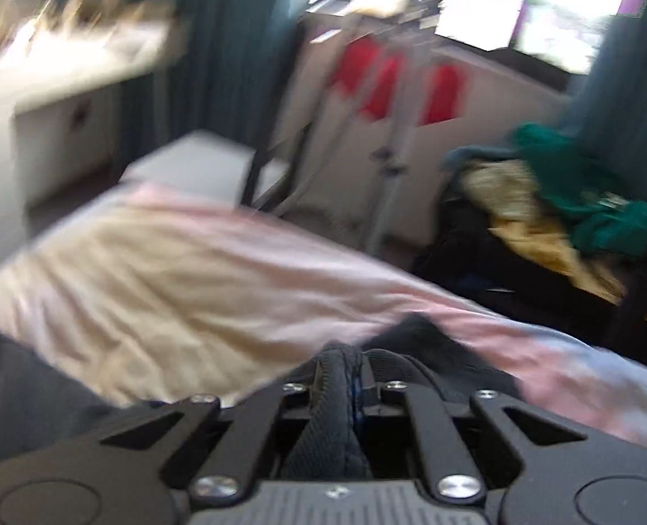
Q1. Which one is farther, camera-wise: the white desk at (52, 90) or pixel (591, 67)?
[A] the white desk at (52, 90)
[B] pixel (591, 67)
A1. B

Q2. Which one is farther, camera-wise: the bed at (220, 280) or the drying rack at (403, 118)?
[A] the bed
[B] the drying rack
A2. B

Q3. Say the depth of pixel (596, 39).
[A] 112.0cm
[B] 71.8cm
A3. A

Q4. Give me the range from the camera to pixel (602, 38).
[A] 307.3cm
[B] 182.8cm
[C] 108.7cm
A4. C

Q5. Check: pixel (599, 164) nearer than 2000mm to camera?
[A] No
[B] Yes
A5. B

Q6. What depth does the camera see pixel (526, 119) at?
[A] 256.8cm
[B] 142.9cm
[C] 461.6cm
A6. B

